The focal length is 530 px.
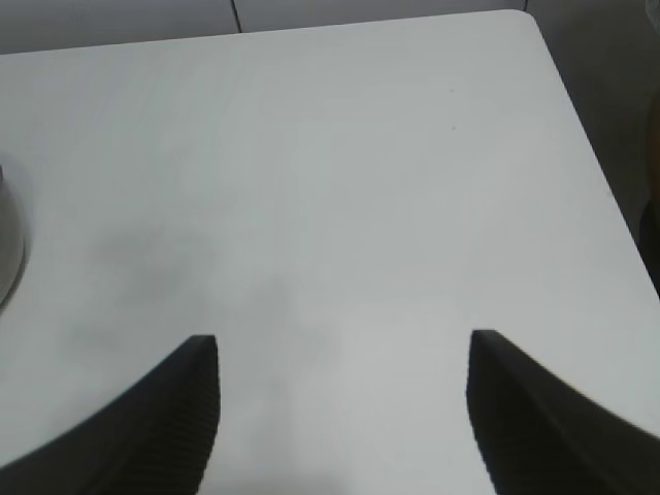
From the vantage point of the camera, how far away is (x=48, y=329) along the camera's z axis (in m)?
0.382

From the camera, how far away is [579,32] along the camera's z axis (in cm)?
63.4

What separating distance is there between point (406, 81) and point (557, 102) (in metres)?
0.144

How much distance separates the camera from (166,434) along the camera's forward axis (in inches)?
3.52

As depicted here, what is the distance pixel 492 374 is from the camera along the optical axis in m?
0.106

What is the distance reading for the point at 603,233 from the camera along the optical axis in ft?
1.348

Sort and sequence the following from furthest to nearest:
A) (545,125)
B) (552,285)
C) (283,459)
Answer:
(545,125) → (552,285) → (283,459)

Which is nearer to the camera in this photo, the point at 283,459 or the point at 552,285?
the point at 283,459

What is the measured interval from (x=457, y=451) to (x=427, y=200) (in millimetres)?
200

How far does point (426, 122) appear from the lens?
0.496m

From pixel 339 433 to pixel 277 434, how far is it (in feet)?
0.126

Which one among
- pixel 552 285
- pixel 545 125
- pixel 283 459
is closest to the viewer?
pixel 283 459

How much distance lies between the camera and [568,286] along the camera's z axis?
38.6 cm

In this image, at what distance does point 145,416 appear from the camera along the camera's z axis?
8.5 cm

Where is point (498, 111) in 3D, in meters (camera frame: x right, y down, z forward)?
(0.156, -0.117, 0.501)

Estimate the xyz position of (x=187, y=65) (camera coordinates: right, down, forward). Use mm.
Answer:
(-159, -185, 578)

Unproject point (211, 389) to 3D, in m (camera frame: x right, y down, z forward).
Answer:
(-0.026, 0.033, 0.114)

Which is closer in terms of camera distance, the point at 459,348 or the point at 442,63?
the point at 459,348

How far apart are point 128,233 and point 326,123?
205mm

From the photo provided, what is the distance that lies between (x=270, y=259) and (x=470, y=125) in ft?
0.742

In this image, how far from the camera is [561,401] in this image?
0.088m

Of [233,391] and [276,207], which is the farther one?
[276,207]

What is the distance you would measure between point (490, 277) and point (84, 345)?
0.295 m
